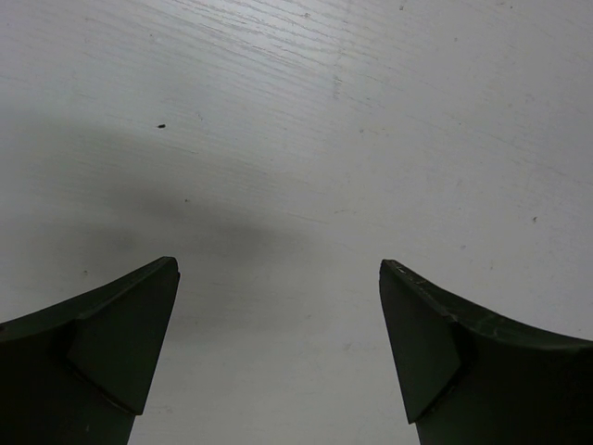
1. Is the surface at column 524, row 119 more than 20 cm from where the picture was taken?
yes
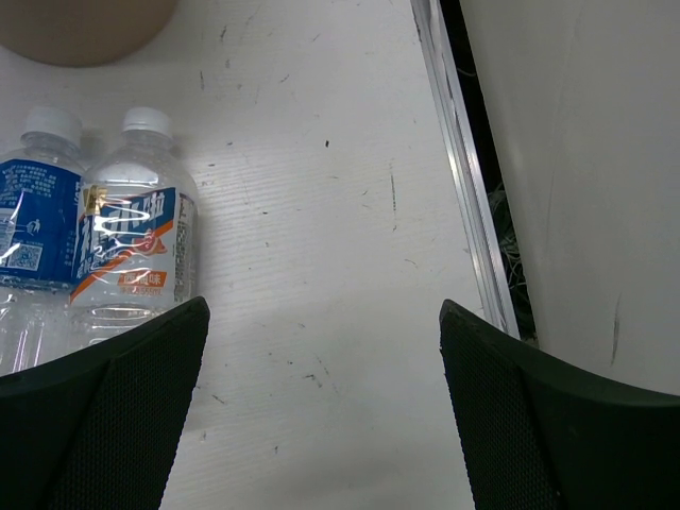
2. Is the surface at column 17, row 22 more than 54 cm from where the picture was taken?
no
